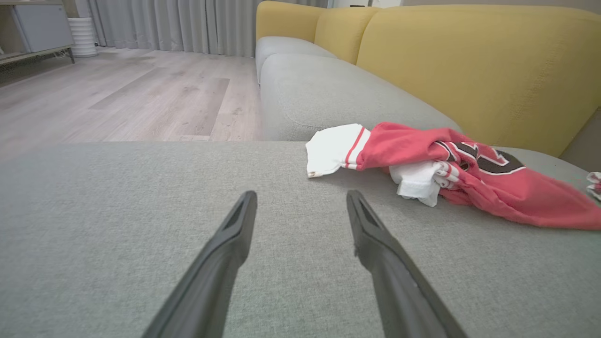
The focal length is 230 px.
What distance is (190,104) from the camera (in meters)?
1.452

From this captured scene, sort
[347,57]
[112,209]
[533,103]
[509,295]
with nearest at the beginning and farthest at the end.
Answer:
[509,295] < [112,209] < [533,103] < [347,57]

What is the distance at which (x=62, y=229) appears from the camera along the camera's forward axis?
0.186m

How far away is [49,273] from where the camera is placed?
153mm

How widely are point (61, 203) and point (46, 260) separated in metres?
0.074

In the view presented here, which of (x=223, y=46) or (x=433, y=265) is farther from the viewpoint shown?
(x=223, y=46)

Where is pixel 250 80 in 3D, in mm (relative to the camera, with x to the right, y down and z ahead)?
(-475, -922, 2120)

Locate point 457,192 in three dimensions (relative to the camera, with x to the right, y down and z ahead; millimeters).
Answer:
(173, 14, 252)

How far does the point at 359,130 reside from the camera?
0.942 feet

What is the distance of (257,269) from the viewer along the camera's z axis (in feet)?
0.565

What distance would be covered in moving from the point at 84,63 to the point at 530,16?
10.159 feet

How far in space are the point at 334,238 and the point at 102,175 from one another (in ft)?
0.877

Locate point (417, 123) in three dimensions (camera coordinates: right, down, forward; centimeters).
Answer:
(31.5, -15.3, 61.8)

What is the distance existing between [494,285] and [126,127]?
4.702ft

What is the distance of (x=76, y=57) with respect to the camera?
2.162 m

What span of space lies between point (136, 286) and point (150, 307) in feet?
0.067

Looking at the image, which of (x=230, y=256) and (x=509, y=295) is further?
(x=509, y=295)

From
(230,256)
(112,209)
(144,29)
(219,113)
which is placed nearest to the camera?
(230,256)

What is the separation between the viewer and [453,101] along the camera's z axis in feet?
2.471

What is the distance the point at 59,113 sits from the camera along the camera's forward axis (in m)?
1.160

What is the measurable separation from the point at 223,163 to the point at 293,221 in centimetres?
13.6

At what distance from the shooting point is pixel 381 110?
632 millimetres

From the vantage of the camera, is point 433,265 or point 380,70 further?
point 380,70
